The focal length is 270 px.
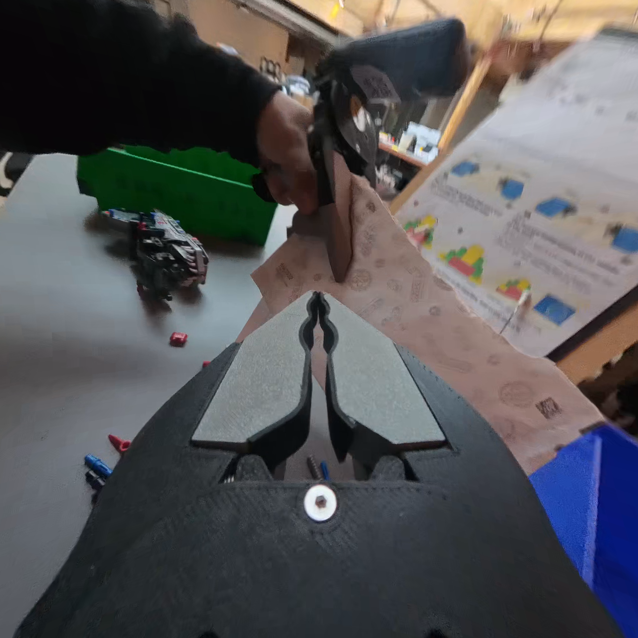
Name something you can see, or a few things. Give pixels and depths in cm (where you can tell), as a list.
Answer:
- partly built dark lego model (169,252)
- green plastic bin (179,193): 42.0 cm
- bag (432,310): 19.3 cm

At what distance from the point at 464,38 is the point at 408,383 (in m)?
0.217

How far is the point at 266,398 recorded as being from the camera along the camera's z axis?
2.94 inches

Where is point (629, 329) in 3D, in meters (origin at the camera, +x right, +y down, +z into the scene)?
(0.301, 0.010, 0.259)

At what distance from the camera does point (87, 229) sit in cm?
38.2

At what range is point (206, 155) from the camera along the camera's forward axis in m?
0.557

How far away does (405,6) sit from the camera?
15.563 feet

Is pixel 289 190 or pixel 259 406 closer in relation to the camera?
pixel 259 406

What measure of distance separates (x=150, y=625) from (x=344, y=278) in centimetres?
20.9

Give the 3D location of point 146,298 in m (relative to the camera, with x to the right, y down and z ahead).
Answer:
(-0.206, -0.024, 0.319)

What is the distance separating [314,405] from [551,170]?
0.401m

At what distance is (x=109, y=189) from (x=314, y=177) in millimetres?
362

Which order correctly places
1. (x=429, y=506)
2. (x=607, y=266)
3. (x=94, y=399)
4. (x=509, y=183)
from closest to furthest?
(x=429, y=506)
(x=94, y=399)
(x=607, y=266)
(x=509, y=183)

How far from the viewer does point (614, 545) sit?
248 millimetres

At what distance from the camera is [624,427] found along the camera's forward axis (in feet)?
4.878

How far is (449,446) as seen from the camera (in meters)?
0.064

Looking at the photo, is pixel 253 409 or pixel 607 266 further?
pixel 607 266

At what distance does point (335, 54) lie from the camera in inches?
8.20
